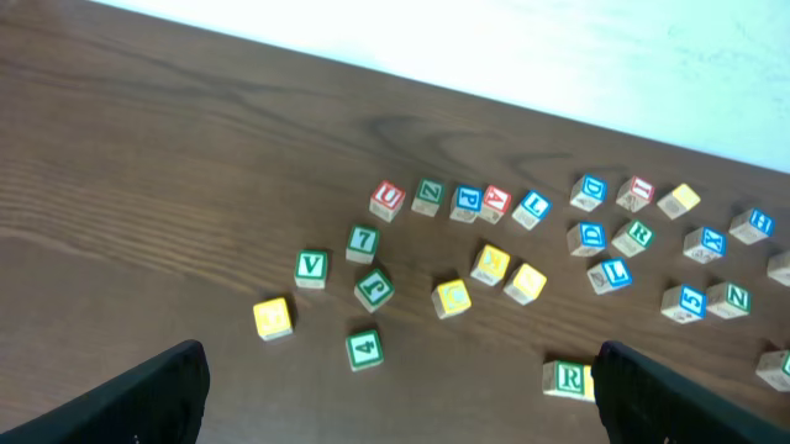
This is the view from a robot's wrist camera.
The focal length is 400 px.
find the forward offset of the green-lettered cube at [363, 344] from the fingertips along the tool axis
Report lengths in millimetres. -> 224 millimetres
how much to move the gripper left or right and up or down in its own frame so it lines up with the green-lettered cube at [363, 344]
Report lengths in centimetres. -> 3.3 centimetres left, 20.4 centimetres down
